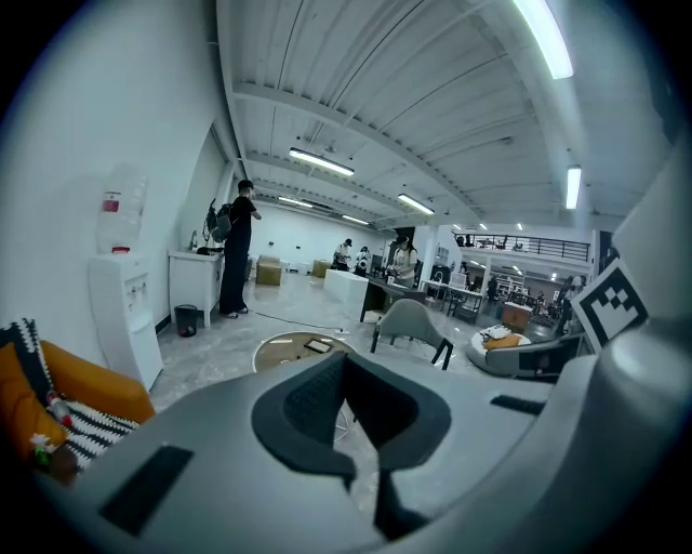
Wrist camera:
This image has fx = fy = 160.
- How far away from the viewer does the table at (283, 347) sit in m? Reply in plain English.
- The camera depth at the table at (283, 347) is 0.88 m.
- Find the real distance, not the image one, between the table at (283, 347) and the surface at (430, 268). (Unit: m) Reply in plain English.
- Straight-line distance, the table at (283, 347) to the surface at (430, 268): 5.17 m.
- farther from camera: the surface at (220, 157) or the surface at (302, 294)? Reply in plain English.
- Between the surface at (220, 157) and the surface at (302, 294), the more distant from the lens is the surface at (302, 294).
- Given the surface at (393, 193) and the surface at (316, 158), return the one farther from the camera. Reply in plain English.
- Comparing the surface at (316, 158) and the surface at (393, 193), the more distant object is the surface at (393, 193).
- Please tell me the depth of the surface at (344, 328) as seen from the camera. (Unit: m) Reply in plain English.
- From the viewpoint of this photo, the surface at (344, 328) is 2.31 m away.
